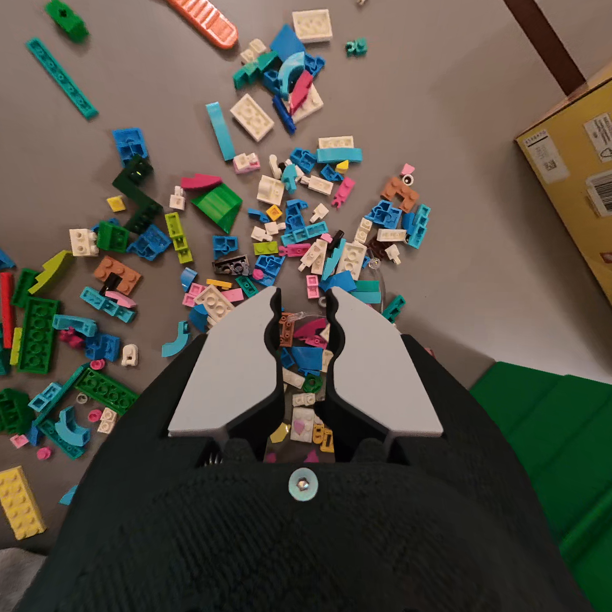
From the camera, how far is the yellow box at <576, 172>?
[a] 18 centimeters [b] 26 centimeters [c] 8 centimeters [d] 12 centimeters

[a] 18 centimeters

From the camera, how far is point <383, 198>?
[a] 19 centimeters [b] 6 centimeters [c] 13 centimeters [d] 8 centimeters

[a] 19 centimeters

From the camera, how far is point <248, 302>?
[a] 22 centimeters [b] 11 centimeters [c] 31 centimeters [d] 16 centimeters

[b] 11 centimeters

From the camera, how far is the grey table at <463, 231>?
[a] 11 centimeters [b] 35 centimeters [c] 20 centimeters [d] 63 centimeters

[c] 20 centimeters

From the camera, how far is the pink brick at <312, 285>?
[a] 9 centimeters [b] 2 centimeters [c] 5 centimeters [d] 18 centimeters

[d] 18 centimeters

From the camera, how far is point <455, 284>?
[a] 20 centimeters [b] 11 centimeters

[a] 20 centimeters

